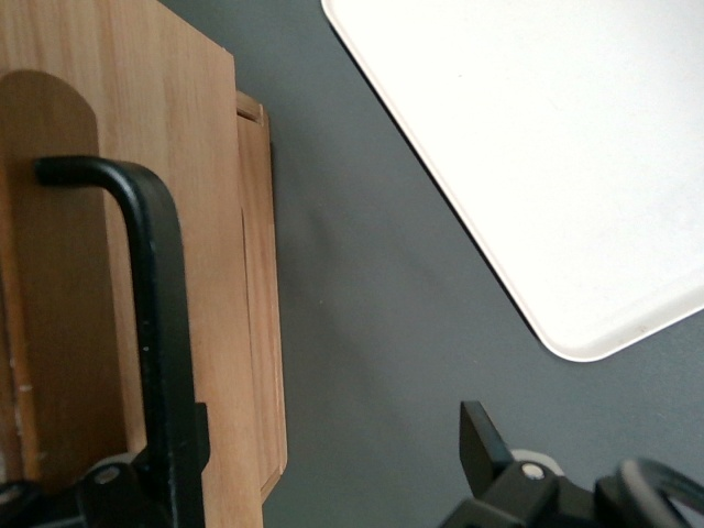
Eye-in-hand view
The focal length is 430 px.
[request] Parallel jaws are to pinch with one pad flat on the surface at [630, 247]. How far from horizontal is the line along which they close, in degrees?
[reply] Roughly 89°
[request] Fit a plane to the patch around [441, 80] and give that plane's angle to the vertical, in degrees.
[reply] Roughly 90°
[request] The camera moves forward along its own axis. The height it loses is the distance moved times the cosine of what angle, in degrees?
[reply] Roughly 16°
